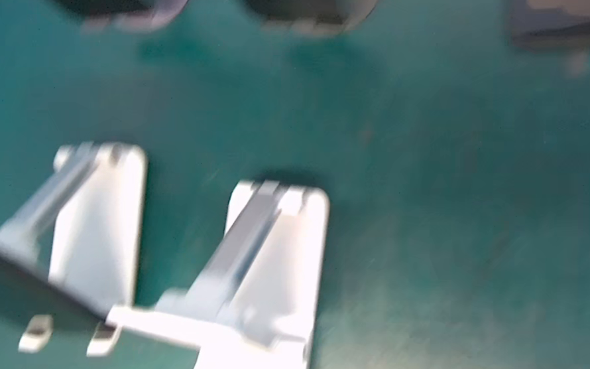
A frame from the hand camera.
Operator: Tell me whether point (x=429, y=176) is closer to the camera than point (x=73, y=234). Write 1 for yes and 0 for no.
Robot: 1
Operator: How far from the camera would you say point (x=282, y=265) is (metres)? Digits only.
Robot: 0.282
Operator: How far apart, point to point, are point (x=34, y=115) and point (x=73, y=234) (metres)? Digits only.
Robot: 0.105
